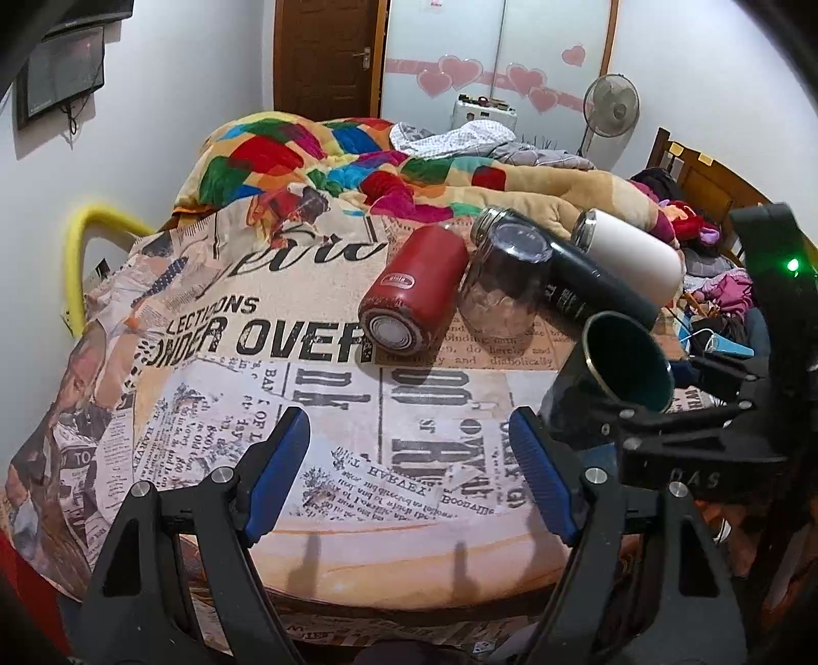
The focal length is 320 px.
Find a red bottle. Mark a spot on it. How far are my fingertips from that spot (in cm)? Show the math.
Where the fingertips would meet: pixel (409, 411), depth ~ 13.1 cm
Red bottle: pixel (404, 310), depth ~ 20.3 cm
Ahead = object depth - fingertip depth = 20.3 - 13.1 = 7.2 cm
Right of the fingertips ~ -0.3 cm
Down from the fingertips ~ -4.7 cm
Distance = sqrt(ahead**2 + right**2 + down**2) = sqrt(7.2**2 + (-0.3)**2 + (-4.7)**2) = 8.6 cm
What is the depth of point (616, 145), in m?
1.436
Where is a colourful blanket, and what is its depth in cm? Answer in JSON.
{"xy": [259, 153], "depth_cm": 55.7}
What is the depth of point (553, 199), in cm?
60.3
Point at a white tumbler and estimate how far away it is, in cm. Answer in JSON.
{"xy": [640, 259], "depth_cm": 26.6}
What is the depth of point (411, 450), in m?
0.197
